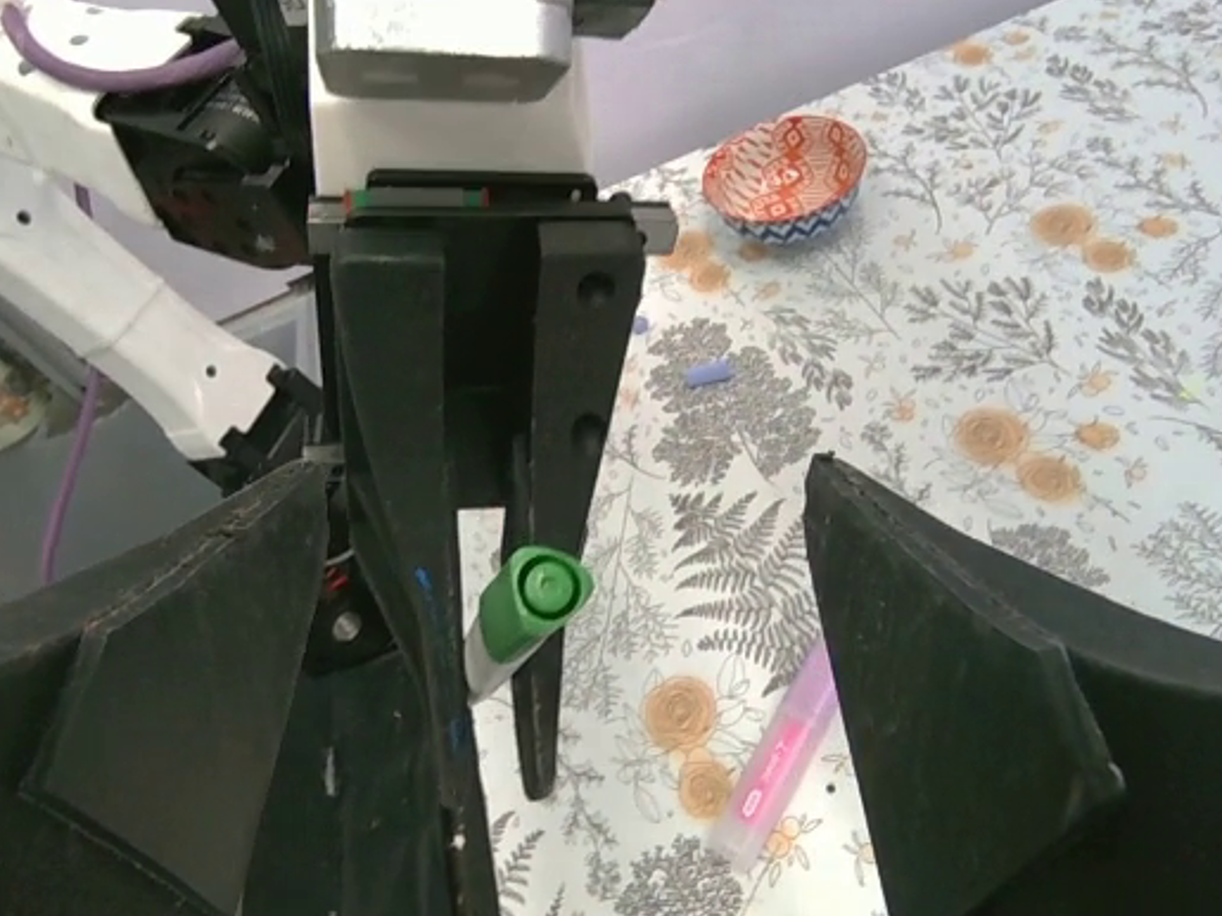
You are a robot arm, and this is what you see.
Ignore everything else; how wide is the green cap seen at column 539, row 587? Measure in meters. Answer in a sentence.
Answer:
To grasp the green cap seen at column 539, row 587, the gripper must open about 0.012 m.
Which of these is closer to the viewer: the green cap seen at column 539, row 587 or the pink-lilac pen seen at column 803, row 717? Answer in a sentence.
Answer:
Out of the green cap seen at column 539, row 587 and the pink-lilac pen seen at column 803, row 717, closest to the camera is the green cap.
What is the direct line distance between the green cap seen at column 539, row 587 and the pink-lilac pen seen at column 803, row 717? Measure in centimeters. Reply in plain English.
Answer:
Straight-line distance, the green cap seen at column 539, row 587 to the pink-lilac pen seen at column 803, row 717: 37.1 cm.
